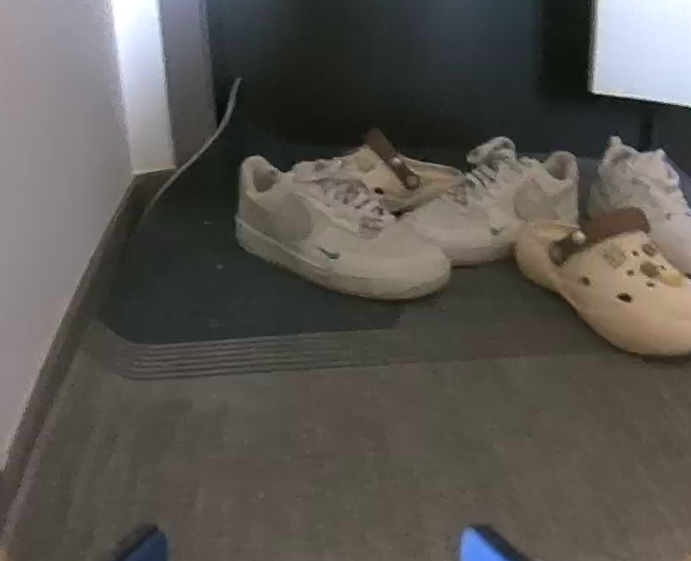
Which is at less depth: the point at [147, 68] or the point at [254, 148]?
the point at [147, 68]

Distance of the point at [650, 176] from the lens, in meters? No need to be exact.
0.75 m

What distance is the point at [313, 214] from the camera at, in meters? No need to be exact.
0.66 m

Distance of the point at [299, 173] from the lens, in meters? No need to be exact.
0.66 m

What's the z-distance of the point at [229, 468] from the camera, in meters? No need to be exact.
0.41 m

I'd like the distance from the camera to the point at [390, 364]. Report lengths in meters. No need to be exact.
0.53 m

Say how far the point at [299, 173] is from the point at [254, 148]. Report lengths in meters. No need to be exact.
0.40 m

